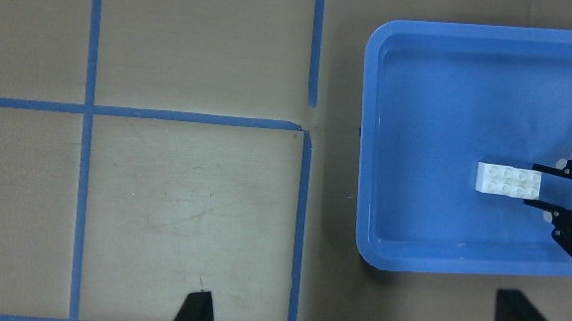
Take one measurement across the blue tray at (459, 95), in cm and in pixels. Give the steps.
Real size ≈ 26.5 cm
Edge pixels: (489, 272), (502, 27)
Size in the image = √((502 - 489)² + (272 - 27)²) = 245 px
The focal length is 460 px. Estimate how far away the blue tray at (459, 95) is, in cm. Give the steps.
Depth = focal length × real size / size in the image = 460 × 26.5 / 245 = 49.8 cm
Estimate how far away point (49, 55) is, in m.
0.498
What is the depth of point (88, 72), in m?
0.501
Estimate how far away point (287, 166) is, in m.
0.513
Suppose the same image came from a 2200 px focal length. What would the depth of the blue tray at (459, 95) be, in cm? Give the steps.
Depth = focal length × real size / size in the image = 2200 × 26.5 / 245 = 238.0 cm
